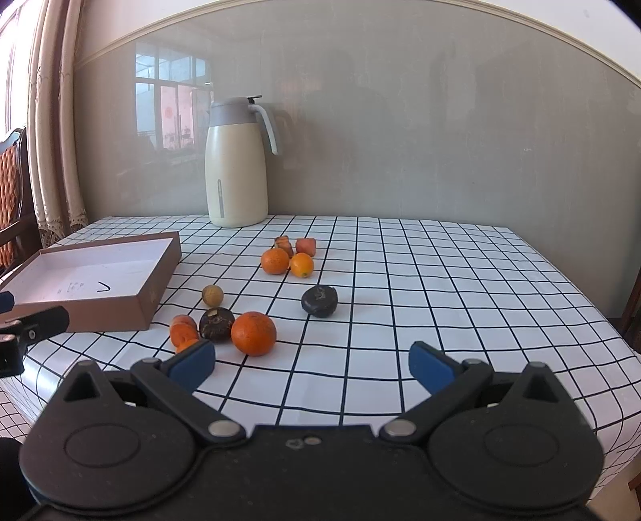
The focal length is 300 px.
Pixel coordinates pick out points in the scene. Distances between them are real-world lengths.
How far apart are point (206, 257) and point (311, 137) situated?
0.36 m

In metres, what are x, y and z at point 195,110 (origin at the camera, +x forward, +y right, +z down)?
(0.623, -0.296, -0.406)

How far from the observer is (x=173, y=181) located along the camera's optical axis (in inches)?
28.02

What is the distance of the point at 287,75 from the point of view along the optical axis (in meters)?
0.56

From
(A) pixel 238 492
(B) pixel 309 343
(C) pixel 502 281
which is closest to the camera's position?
(A) pixel 238 492

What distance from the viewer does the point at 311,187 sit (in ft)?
2.21

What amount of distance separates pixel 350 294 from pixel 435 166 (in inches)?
16.61

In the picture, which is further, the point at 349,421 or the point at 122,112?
the point at 122,112

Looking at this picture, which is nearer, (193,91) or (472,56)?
(472,56)

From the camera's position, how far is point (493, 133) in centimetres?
54.6

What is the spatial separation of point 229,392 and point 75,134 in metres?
1.02

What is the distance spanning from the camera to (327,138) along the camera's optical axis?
620 mm

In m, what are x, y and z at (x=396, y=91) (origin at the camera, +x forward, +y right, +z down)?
(0.549, 0.179, -0.399)

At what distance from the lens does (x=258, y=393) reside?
0.765ft

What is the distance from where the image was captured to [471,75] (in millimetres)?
495

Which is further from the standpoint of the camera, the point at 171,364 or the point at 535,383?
the point at 171,364

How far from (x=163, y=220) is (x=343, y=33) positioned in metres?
0.63

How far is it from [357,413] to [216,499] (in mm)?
198

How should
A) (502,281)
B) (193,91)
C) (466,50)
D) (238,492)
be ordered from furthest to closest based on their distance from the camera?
(193,91) → (466,50) → (502,281) → (238,492)

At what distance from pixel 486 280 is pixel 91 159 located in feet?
3.58

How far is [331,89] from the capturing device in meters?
0.57

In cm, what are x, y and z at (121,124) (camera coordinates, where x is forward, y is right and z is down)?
(65.3, -56.0, -43.4)

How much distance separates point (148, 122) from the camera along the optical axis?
2.122 ft
